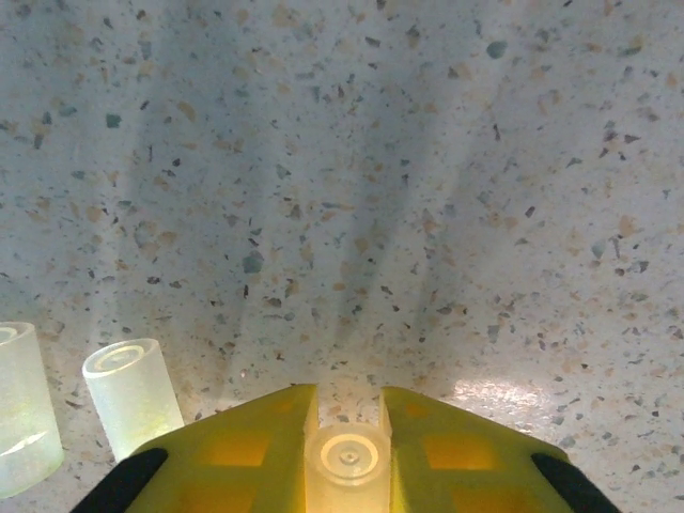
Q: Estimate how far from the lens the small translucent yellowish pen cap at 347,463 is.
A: ~8.7 cm
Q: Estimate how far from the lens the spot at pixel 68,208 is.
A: ~8.6 cm
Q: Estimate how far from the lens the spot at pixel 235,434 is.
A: ~7.0 cm
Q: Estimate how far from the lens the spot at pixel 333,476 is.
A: ~8.5 cm
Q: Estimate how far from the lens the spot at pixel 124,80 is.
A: ~7.9 cm
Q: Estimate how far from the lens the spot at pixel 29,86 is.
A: ~8.0 cm
